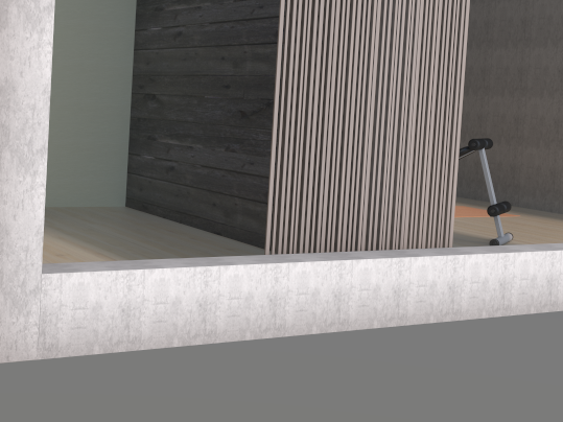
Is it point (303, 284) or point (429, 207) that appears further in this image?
point (429, 207)

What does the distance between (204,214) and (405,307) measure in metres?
2.48

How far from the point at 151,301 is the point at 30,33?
111 centimetres

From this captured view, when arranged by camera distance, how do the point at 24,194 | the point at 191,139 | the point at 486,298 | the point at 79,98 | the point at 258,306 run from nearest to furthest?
the point at 24,194 < the point at 258,306 < the point at 486,298 < the point at 191,139 < the point at 79,98

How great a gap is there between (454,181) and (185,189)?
2559 mm

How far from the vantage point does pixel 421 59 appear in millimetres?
4436

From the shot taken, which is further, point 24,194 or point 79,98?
point 79,98

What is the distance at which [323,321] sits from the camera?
402 cm

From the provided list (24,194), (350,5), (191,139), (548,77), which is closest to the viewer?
(24,194)

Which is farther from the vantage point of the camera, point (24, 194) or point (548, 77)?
point (548, 77)

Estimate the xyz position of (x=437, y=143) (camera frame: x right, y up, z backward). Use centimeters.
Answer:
(75, 33, -454)

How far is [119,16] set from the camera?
286 inches

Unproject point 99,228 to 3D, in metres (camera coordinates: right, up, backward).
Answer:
(-1.23, -0.12, -6.23)

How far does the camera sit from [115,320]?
3.46 m

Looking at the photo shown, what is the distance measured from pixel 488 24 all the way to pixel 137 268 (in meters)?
7.39

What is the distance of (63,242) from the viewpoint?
5537 mm

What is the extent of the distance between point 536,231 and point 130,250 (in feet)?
12.3

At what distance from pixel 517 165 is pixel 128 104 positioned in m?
4.32

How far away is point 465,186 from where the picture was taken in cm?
1032

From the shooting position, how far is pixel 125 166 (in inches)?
295

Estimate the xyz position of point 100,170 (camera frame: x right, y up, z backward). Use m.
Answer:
(-1.45, 0.32, -7.36)

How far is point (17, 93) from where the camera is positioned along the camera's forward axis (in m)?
3.12

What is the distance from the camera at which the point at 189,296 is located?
11.9 ft
